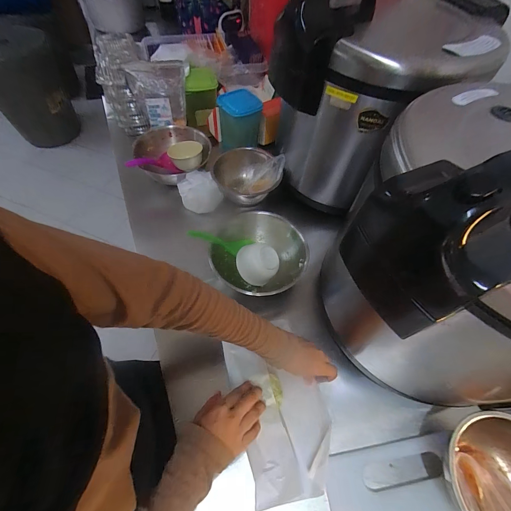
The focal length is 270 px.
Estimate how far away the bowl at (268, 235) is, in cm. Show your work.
Endpoints: (209, 253), (309, 253)
Actual size ≈ 21.2 cm
Size in pixels = 309 − 209 = 100 px
Depth = focal length × actual size ÷ size in pixels = 270 × 21.2 ÷ 100 = 57.2 cm
